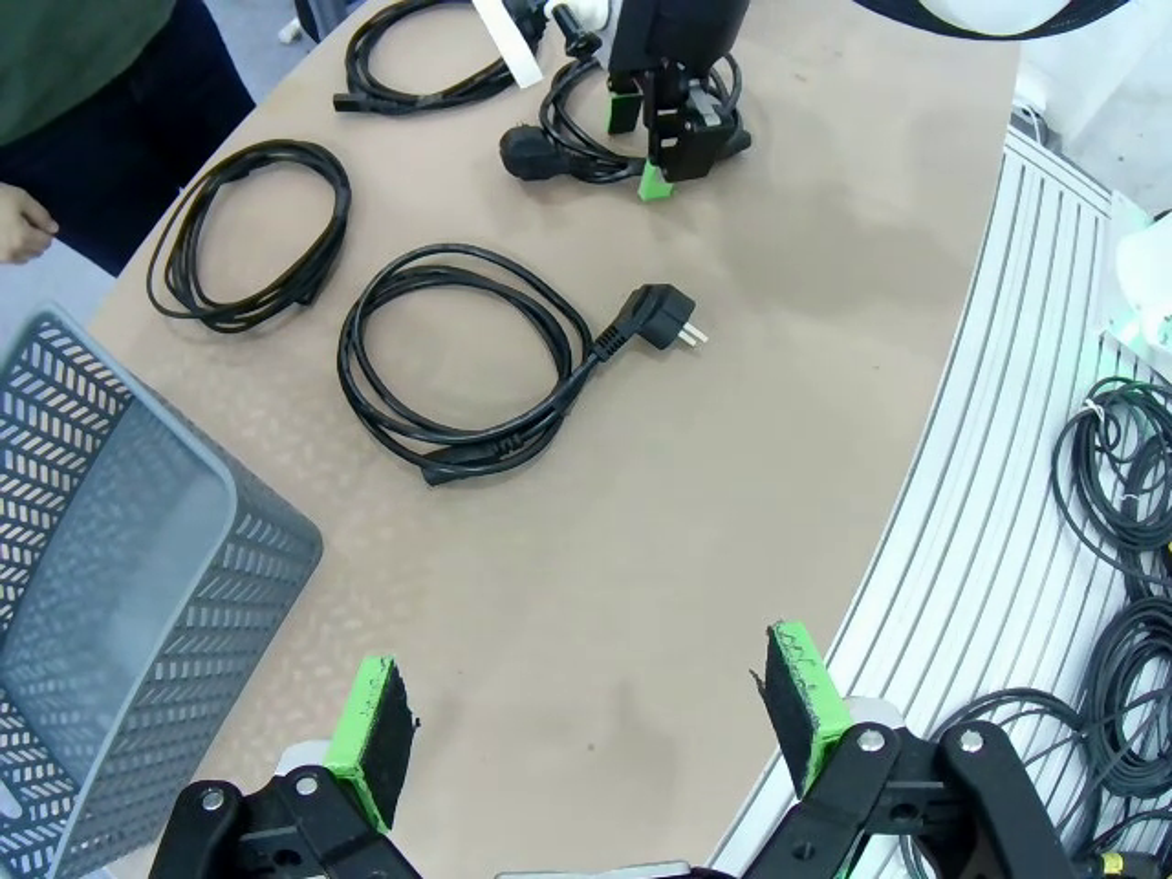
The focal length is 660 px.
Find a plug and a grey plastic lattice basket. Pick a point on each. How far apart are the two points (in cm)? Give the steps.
Plug: at (656, 312), depth ≈ 38.8 cm
Grey plastic lattice basket: at (156, 566), depth ≈ 37.9 cm
Offset across the image ≈ 36.9 cm
Depth offset = 38.8 − 37.9 = 0.9 cm
Straight-line distance = √(offset across the image² + depth offset²) = √(36.9² + 0.9²) = 36.9 cm
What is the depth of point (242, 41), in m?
1.625
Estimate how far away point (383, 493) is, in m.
0.394
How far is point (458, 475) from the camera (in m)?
0.377
